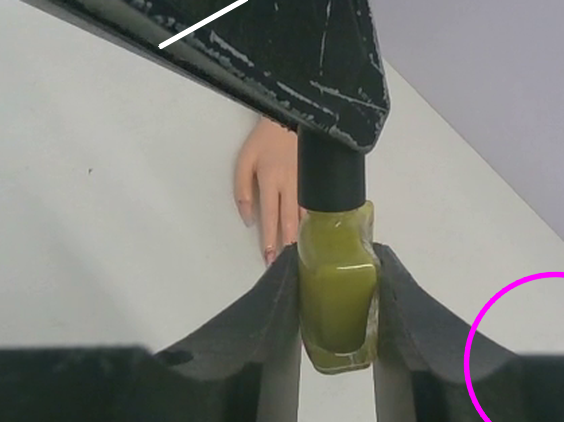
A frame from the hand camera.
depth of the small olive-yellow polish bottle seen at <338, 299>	113 mm
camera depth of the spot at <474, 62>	631 mm
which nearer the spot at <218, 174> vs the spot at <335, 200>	The spot at <335, 200>
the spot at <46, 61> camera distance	554 mm
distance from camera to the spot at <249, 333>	87 mm
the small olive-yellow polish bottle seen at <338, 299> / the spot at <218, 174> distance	446 mm
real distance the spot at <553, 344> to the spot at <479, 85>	327 mm
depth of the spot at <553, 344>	570 mm
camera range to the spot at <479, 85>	642 mm
